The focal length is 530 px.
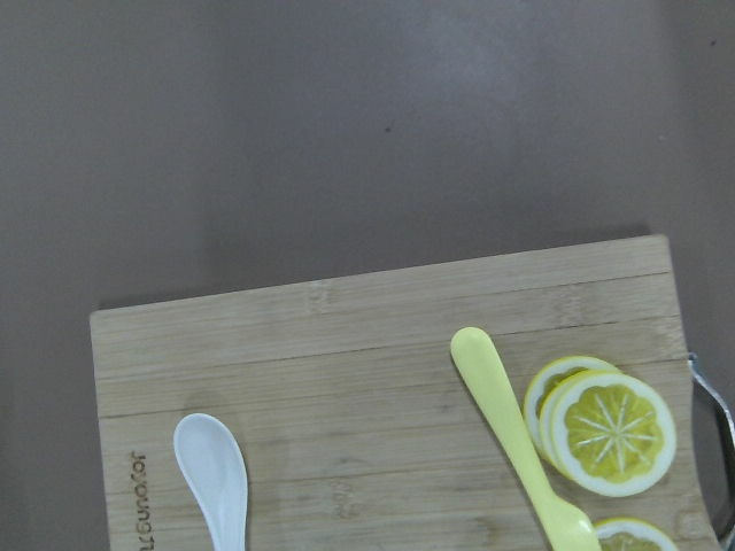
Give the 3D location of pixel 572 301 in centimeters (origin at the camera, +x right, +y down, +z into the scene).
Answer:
(10.7, 1.4, 27.8)

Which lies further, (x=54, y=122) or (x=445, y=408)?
(x=54, y=122)

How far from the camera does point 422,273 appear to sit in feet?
0.956

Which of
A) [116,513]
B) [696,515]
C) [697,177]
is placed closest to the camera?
[696,515]

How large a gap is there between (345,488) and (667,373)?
179mm

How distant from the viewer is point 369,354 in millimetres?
293

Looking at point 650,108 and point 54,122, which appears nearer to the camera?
point 650,108

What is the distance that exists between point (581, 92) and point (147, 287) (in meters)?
0.282

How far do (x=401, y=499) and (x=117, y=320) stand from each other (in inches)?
7.66

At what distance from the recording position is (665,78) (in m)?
0.293

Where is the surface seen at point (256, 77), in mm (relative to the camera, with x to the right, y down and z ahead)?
(-69, -121, 327)

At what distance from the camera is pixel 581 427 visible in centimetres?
25.9

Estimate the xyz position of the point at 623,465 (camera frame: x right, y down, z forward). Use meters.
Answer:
(0.122, 0.093, 0.256)

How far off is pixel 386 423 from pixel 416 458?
0.96 inches

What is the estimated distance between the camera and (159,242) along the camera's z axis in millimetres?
331

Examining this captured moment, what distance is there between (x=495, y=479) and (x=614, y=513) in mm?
61

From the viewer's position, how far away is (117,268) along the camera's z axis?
13.14 inches

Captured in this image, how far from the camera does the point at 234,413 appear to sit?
30.3cm

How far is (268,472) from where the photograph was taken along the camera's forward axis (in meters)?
0.298

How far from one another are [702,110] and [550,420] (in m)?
0.189

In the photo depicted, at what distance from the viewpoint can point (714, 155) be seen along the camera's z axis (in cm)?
28.8

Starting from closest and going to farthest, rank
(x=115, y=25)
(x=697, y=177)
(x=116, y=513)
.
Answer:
1. (x=697, y=177)
2. (x=116, y=513)
3. (x=115, y=25)

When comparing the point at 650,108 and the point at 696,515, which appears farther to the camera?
the point at 650,108
